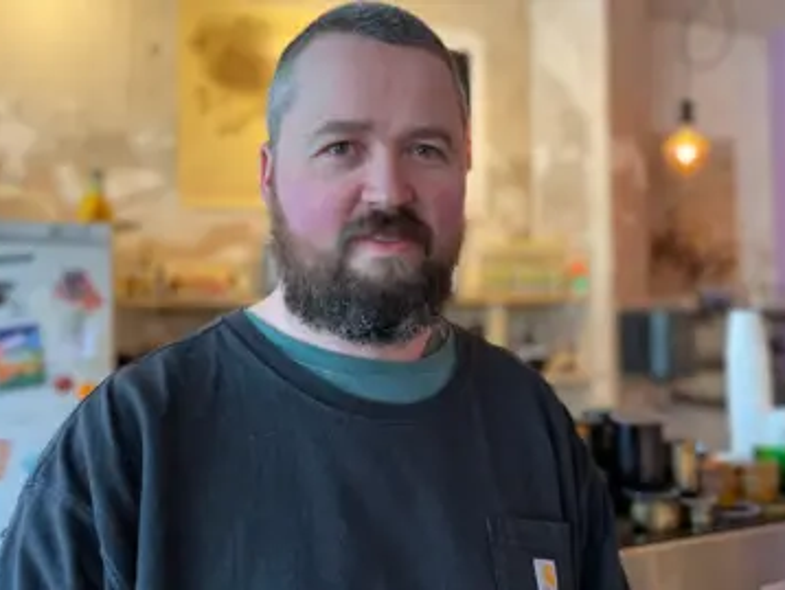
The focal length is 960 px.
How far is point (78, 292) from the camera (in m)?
1.93
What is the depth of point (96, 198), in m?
2.27
